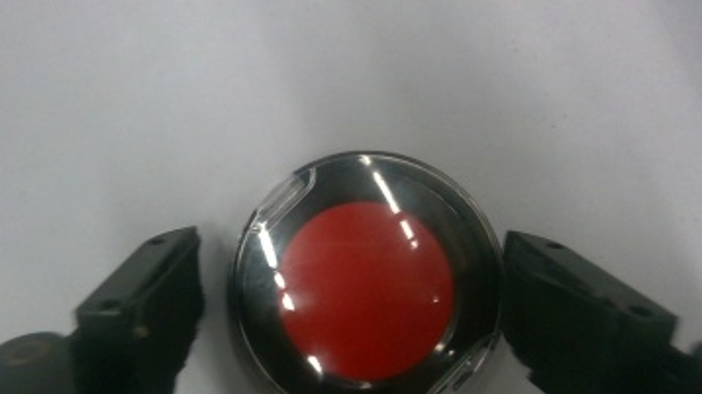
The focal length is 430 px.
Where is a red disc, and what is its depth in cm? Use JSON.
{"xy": [365, 279], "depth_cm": 9.7}
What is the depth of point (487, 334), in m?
0.096
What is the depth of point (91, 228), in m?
0.105
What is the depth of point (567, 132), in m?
0.108
